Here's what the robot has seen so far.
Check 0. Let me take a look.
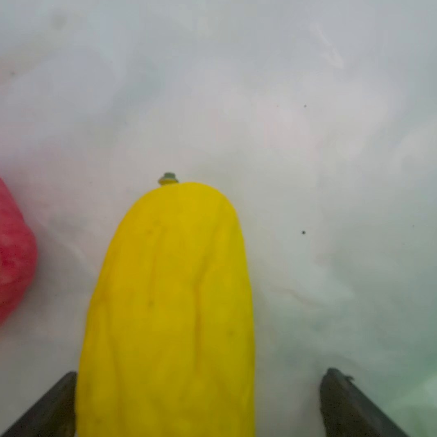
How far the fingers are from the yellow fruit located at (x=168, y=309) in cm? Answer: ~4 cm
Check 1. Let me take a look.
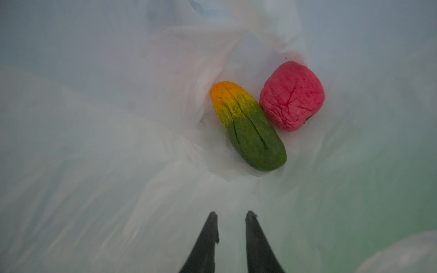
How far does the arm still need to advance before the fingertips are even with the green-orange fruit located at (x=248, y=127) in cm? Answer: ~10 cm
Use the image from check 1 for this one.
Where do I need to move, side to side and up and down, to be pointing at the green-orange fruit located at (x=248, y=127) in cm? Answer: 2 cm right, 1 cm up
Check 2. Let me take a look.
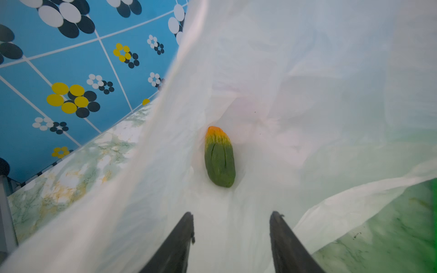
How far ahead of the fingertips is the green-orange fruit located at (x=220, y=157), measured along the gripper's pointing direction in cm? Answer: ~15 cm
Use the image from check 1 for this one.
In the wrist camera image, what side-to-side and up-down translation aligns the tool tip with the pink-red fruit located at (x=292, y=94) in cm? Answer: 7 cm right, 5 cm up
